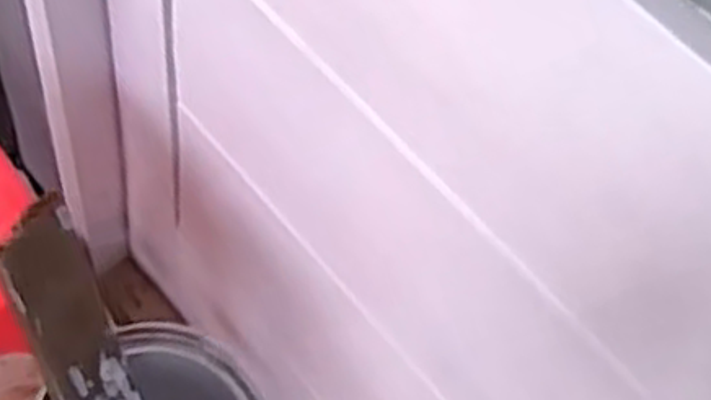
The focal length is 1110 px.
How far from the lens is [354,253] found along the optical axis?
1.05 metres

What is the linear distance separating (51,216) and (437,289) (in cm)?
61.7

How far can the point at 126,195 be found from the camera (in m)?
1.43

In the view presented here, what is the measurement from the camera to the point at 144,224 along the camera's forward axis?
1.43m

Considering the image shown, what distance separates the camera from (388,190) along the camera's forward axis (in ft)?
3.14

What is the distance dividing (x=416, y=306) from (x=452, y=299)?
0.182ft

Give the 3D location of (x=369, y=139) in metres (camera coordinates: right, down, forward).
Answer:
(0.011, -0.052, 0.959)

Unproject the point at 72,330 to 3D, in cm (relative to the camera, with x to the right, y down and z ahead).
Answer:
(-10.7, 4.9, 41.0)

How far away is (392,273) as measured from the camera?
101.4 centimetres

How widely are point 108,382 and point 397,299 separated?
0.59m

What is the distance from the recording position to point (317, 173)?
1034 mm

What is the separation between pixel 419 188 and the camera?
3.046ft

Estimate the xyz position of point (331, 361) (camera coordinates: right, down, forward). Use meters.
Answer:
(-0.030, 0.201, 1.379)

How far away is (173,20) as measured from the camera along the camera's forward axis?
1029mm

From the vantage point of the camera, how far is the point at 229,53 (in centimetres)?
101.8
